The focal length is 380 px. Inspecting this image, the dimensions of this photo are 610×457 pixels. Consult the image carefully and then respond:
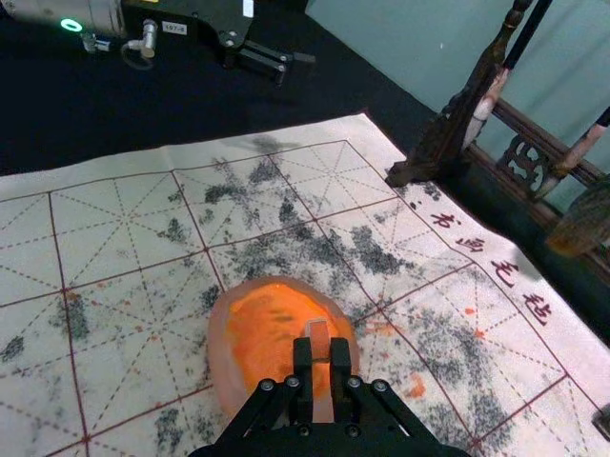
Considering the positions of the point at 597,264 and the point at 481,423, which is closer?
the point at 481,423

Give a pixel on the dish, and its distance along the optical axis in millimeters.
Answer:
(220, 357), 222 millimeters

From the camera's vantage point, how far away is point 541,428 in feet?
0.76

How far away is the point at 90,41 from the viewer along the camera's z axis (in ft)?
1.01

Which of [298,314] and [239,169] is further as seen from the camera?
[239,169]

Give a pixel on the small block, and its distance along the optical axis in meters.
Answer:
(319,329), 0.162 meters

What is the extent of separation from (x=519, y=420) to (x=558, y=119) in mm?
305

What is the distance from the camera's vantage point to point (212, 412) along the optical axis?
8.46 inches

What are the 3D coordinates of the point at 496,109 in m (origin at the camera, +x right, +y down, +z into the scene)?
(0.162, -0.100, 0.312)

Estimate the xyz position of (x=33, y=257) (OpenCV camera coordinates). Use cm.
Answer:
(-19.0, 2.0, 26.3)

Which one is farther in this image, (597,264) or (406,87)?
(406,87)

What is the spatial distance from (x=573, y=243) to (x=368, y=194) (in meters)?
0.17

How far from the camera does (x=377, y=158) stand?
0.41m

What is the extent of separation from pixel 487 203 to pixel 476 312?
0.15 meters

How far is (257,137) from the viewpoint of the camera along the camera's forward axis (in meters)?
0.40

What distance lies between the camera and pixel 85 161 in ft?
1.10

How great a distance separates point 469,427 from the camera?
22.7 centimetres

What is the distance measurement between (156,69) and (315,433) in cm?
48.2

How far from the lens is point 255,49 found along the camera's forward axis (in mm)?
284

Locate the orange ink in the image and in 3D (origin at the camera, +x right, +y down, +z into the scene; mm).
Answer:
(268, 328), at (-22, 65, 241)
